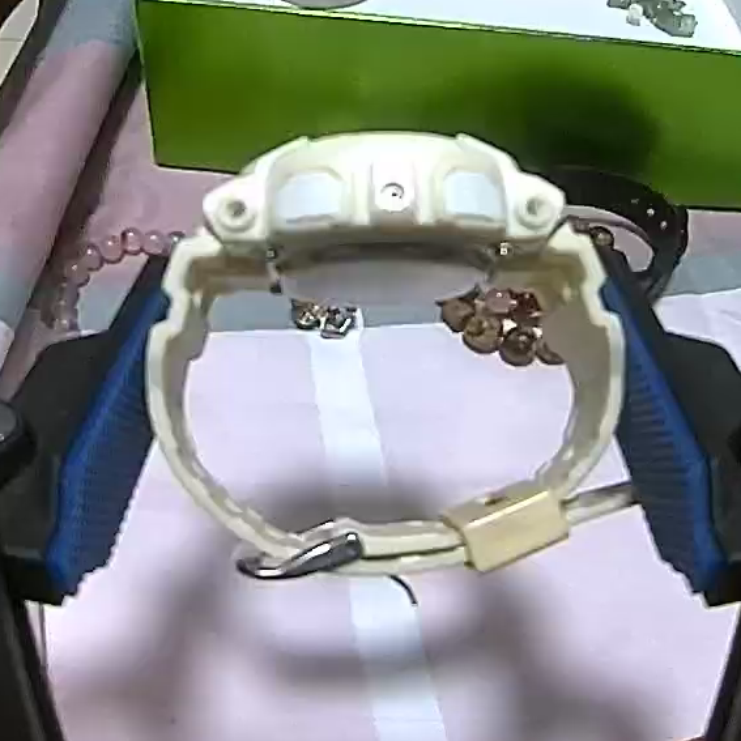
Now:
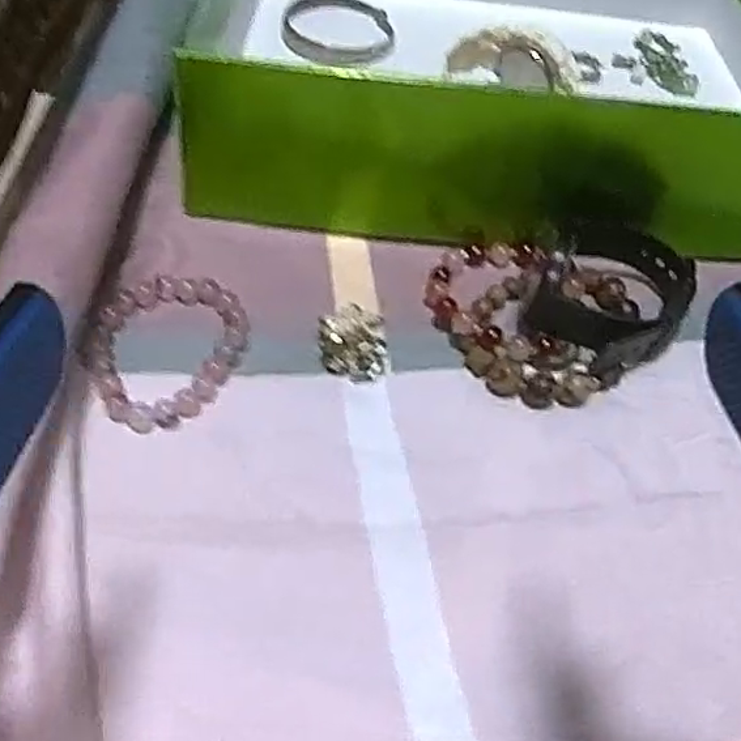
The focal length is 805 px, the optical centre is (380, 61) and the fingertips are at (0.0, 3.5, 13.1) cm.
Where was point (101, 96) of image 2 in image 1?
[67, 45]
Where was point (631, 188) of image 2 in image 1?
[623, 134]
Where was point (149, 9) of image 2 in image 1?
out of view
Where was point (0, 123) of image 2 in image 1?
out of view
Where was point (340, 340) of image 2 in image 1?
[311, 293]
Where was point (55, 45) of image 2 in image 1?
out of view
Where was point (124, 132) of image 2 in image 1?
[90, 81]
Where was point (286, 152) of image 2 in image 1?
[261, 97]
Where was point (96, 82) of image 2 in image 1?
[63, 32]
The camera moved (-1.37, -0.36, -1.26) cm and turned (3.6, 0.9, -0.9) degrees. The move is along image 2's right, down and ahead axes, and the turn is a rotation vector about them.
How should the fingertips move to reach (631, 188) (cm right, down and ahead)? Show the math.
Match in image 1: (623, 134)
Lens distortion: too large to triangulate
Depth ≈ 28.1 cm
Right of the camera ≈ 9.2 cm
Down from the camera ≈ 4.7 cm
Offset = (right, down, depth) − fingertips = (9.2, 4.7, 28.1) − (0.0, 3.5, 13.1) = (9.2, 1.2, 15.0) cm
Between the fingers? no
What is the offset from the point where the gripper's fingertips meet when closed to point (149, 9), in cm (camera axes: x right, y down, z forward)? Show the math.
Match in image 1: out of view, so can't triangulate
Depth ≈ 35.6 cm
Right of the camera ≈ -10.5 cm
Down from the camera ≈ -2.3 cm
Offset = (right, down, depth) − fingertips = (-10.5, -2.3, 35.6) − (0.0, 3.5, 13.1) = (-10.5, -5.8, 22.5) cm
Between the fingers? no
